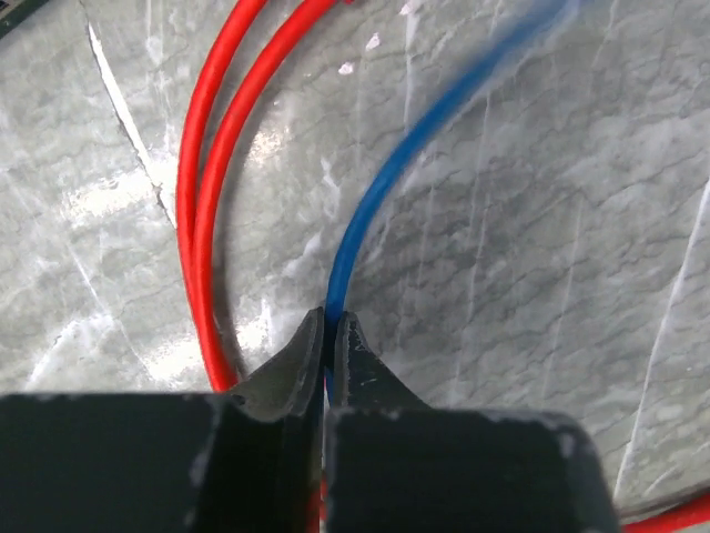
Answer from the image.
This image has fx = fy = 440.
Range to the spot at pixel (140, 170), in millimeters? 138 mm
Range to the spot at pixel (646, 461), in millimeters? 175 mm
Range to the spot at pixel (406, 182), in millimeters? 142 mm
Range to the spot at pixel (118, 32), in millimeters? 127 mm
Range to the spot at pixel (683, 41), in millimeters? 133 mm
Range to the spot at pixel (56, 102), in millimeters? 132 mm
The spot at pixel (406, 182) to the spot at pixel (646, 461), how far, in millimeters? 151 mm
